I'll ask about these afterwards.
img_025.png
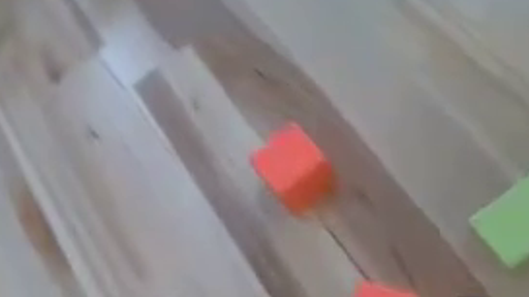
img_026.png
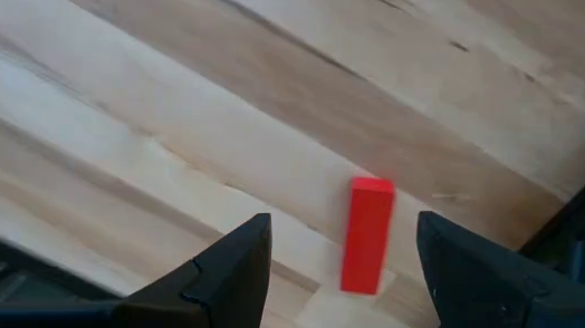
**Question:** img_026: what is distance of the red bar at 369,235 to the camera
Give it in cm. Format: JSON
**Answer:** {"answer_cm": 21.6}

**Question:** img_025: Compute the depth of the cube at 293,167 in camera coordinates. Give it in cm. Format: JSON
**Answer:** {"answer_cm": 31.5}

